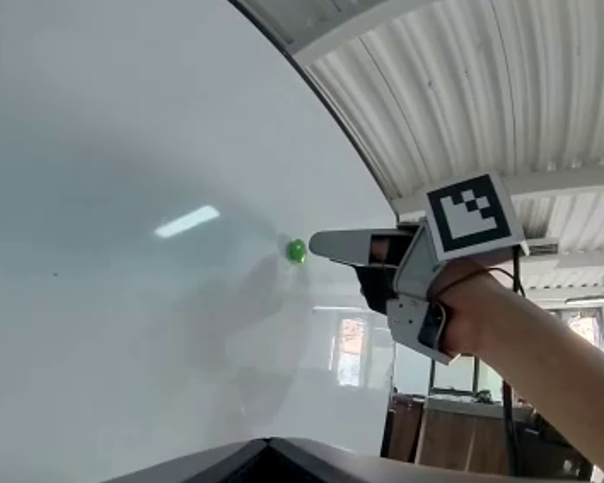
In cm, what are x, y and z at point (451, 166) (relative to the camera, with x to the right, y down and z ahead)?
(127.8, -69.1, 215.2)

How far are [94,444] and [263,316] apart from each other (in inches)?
7.64

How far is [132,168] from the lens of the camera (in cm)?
18.0

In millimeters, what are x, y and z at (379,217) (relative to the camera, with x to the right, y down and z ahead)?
(197, -64, 666)

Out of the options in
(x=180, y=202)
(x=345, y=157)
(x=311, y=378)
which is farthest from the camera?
(x=345, y=157)

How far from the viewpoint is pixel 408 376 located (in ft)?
14.087

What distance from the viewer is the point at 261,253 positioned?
28.2 cm

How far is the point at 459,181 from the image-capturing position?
0.194m

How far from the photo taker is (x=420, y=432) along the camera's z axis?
58.16 inches

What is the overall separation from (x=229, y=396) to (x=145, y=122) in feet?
0.847

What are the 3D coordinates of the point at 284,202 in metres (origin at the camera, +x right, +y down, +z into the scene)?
(-0.022, -0.050, 0.334)

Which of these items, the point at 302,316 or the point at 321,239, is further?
the point at 302,316

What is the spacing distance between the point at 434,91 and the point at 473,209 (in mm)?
1889

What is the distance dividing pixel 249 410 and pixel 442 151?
2.357m

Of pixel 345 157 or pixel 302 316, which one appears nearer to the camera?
pixel 302 316

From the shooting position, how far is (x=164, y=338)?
17.0 cm

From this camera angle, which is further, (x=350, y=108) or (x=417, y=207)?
(x=417, y=207)

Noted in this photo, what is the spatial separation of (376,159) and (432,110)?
2.008 feet

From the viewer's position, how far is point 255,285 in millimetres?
263

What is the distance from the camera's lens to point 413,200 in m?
2.516

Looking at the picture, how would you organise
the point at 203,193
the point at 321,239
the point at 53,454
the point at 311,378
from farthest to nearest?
the point at 311,378
the point at 321,239
the point at 203,193
the point at 53,454

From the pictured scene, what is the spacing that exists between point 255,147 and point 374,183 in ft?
1.444

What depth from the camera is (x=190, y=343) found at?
0.187 metres
